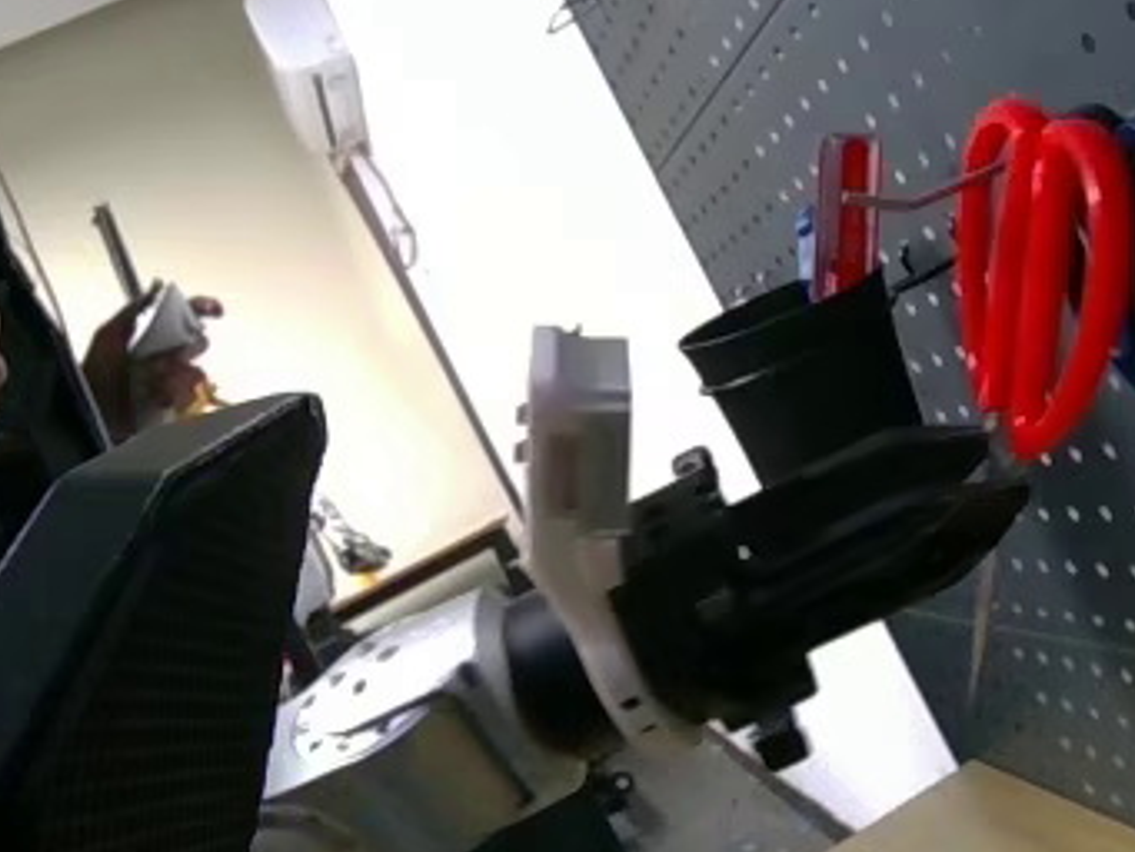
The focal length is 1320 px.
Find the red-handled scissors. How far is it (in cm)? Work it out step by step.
Location: (1043, 178)
Edges: (1048, 121), (1048, 450)
Size in pixels = 450 − 121 = 329 px
Physical size ≈ 8.3 cm
Depth = focal length × physical size ÷ size in pixels = 1320 × 8.3 ÷ 329 = 33.3 cm
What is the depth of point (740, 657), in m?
0.35
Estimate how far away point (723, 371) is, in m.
0.47
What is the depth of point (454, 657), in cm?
37.3
